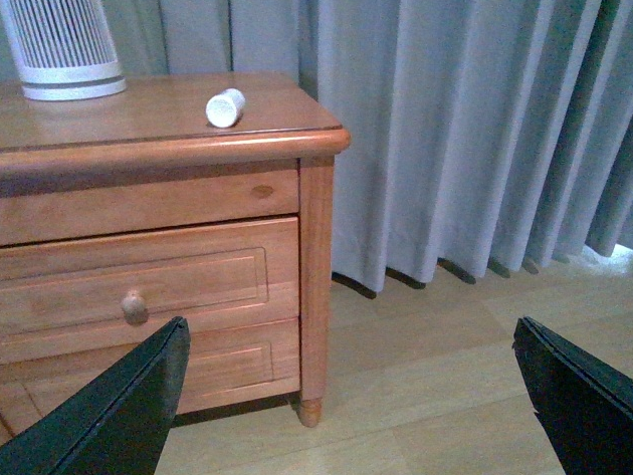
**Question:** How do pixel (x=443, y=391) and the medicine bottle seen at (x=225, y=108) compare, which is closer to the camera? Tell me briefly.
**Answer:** The medicine bottle seen at (x=225, y=108) is in front.

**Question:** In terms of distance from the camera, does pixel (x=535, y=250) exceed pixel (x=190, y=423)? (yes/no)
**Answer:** Yes

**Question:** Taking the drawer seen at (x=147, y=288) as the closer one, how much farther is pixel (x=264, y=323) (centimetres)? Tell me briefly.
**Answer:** Looks like 7.2 cm.

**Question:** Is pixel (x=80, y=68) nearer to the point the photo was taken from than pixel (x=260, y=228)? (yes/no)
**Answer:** No

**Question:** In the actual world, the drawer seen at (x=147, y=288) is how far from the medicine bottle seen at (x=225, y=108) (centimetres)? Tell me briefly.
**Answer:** Around 21.7 cm.

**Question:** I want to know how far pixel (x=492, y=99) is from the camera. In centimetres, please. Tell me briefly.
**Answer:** Somewhere near 80.7 cm.

